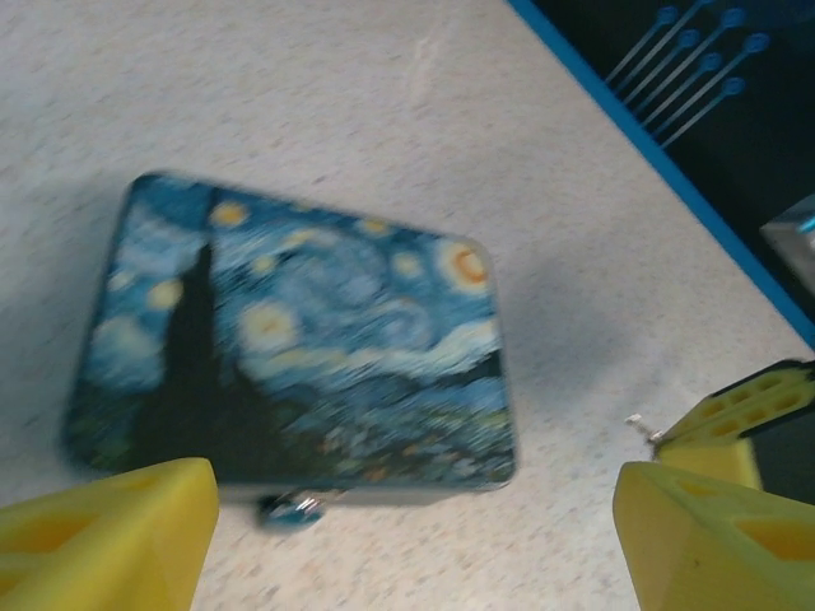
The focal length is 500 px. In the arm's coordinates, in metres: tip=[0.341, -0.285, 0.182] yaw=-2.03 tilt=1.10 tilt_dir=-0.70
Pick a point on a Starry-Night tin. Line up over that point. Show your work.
Starry-Night tin: at (306, 344)
Going straight down, the gripper lands at: (254, 561)
Error right in the picture ≈ -0.005 m (as if seen from straight overhead; perspective puts the point's pixel right of the landing spot)
Error up in the picture ≈ 0.073 m
Picture right, in the arm's axes = (cos(yaw), sin(yaw)) = (cos(-2.03), sin(-2.03)) = (-0.443, -0.896)
Picture up, in the arm's axes = (-sin(yaw), cos(yaw)) = (0.896, -0.443)
Move = error right * picture right + error up * picture up = -0.005 * (-0.443, -0.896) + 0.073 * (0.896, -0.443) = (0.068, -0.028) m
Target = tip + move = (0.341, -0.285) + (0.068, -0.028) = (0.409, -0.313) m
Length of the move = sqrt(0.068^2 + (-0.028)^2) = 0.074 m
Lined up to begin with (within 0.02 m)? 0.074 >= 0.02, so no
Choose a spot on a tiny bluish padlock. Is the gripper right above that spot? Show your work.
Tiny bluish padlock: at (296, 509)
Going straight down, the gripper lands at: (254, 561)
Error right in the picture ≈ 0.009 m
Error up in the picture ≈ 0.018 m
Picture right, in the arm's axes = (cos(yaw), sin(yaw)) = (cos(-2.03), sin(-2.03)) = (-0.443, -0.896)
Picture up, in the arm's axes = (-sin(yaw), cos(yaw)) = (0.896, -0.443)
Move = error right * picture right + error up * picture up = 0.009 * (-0.443, -0.896) + 0.018 * (0.896, -0.443) = (0.012, -0.016) m
Target = tip + move = (0.341, -0.285) + (0.012, -0.016) = (0.353, -0.301) m
Length of the move = sqrt(0.012^2 + (-0.016)^2) = 0.02000 m
Lined up (within 0.02 m)? 0.02000 >= 0.02, so no
